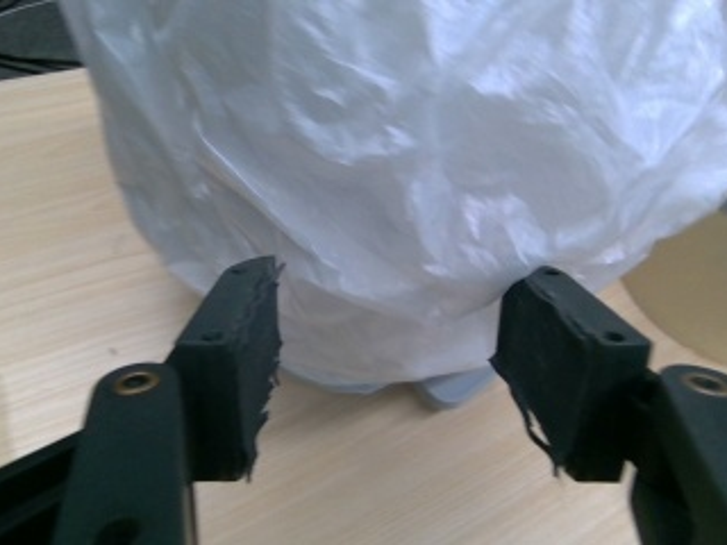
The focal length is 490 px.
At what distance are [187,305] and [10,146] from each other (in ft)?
0.675

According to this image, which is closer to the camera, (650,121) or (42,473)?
(42,473)

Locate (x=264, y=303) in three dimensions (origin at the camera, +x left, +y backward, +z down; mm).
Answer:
(17, -83, 5)

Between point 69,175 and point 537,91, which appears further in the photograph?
point 69,175

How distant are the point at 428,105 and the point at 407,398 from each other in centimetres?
22.3

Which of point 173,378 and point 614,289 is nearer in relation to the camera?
point 173,378

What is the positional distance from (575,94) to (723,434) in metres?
0.059

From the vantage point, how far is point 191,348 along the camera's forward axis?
2.72 inches

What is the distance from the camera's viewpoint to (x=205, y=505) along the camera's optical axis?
0.233 metres

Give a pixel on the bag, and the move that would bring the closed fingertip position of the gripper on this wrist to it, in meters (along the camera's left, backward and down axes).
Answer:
(437,171), offset (-0.007, 0.027, -0.025)

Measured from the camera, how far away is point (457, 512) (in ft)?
0.814

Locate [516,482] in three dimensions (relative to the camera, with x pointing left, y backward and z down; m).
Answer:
(-0.081, -0.261, 0.111)

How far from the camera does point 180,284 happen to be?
305 millimetres

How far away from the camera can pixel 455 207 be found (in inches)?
3.54

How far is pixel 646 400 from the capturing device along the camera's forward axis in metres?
0.070

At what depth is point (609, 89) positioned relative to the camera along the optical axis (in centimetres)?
9.0

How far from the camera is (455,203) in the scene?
9.0cm

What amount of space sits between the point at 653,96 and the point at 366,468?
0.218m
